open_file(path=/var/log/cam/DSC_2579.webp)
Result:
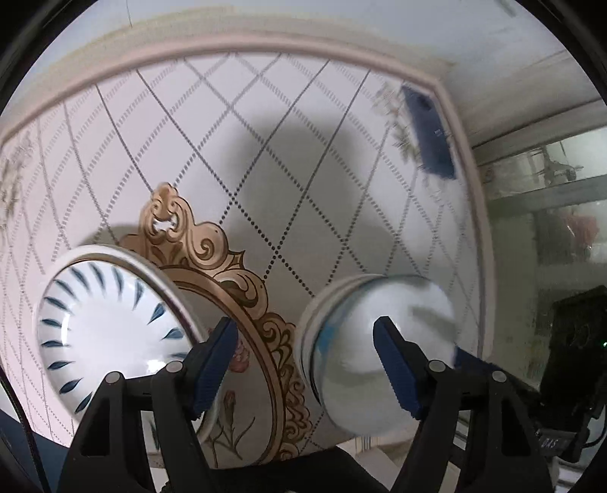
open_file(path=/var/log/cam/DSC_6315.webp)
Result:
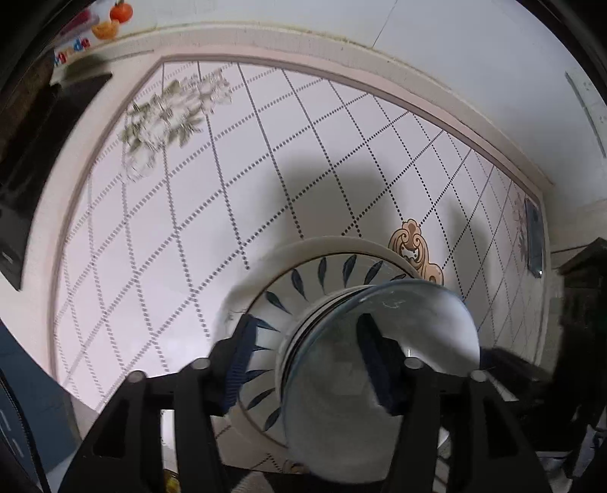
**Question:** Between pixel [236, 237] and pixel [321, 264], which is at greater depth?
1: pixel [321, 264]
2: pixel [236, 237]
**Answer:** 2

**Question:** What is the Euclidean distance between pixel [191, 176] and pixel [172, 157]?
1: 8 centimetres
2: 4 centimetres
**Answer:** 2

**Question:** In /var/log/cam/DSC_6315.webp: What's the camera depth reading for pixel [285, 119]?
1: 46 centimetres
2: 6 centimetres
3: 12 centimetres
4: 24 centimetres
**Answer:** 4

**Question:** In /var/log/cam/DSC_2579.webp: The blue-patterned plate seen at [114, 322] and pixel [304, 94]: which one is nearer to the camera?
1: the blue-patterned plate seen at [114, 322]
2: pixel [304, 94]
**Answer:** 1

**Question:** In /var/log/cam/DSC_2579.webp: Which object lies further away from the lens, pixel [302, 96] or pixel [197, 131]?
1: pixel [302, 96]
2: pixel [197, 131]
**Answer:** 1

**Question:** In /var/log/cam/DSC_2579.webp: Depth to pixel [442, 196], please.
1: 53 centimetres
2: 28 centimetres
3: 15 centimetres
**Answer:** 2

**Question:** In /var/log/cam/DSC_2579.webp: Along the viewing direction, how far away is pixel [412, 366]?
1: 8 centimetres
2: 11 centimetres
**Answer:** 1

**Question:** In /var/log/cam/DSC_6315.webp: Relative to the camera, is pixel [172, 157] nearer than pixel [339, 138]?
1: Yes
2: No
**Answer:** 1

